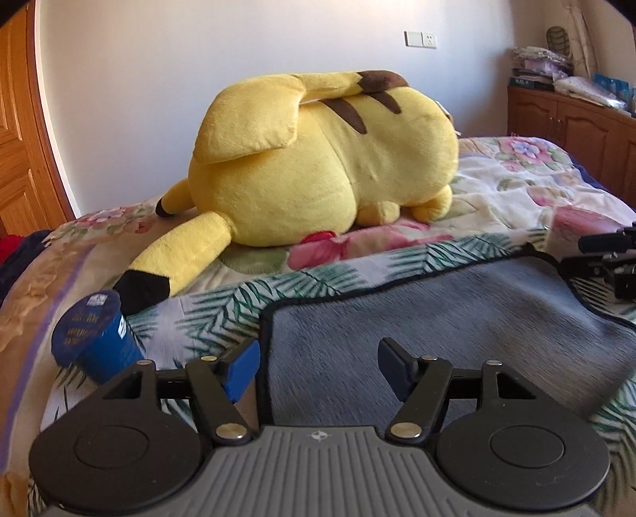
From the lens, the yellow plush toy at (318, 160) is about 33 centimeters away.
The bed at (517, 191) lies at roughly 45 centimeters from the camera.
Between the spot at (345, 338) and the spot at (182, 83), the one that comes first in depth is the spot at (345, 338).
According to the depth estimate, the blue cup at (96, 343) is 15 centimeters from the camera.
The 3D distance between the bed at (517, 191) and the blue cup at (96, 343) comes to 63 centimeters.
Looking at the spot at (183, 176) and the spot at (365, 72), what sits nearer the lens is the spot at (365, 72).
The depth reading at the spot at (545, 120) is 103 centimeters.
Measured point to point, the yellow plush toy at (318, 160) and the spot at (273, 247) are 12 centimeters apart.
